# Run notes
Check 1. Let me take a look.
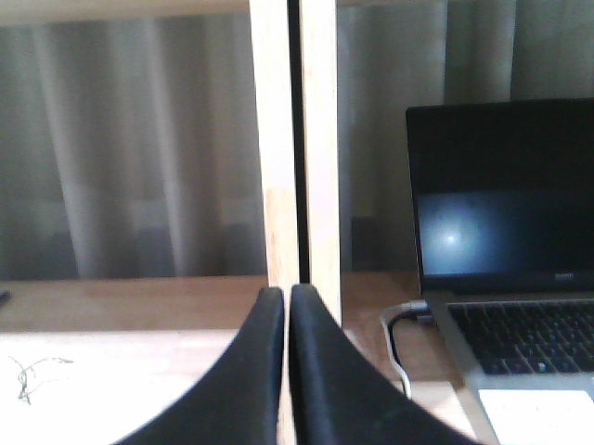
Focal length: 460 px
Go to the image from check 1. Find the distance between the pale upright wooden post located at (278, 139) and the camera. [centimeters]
25.3
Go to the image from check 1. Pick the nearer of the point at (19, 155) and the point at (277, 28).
point at (277, 28)
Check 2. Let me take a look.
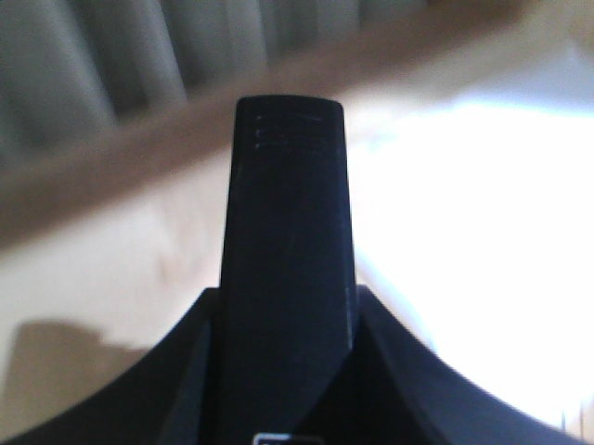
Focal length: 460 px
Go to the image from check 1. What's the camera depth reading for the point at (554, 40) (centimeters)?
58.4
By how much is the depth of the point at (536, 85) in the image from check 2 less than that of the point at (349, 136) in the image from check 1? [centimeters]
24.4
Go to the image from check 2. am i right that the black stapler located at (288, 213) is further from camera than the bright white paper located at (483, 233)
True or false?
False
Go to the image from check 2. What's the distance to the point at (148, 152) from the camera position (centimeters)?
35.3
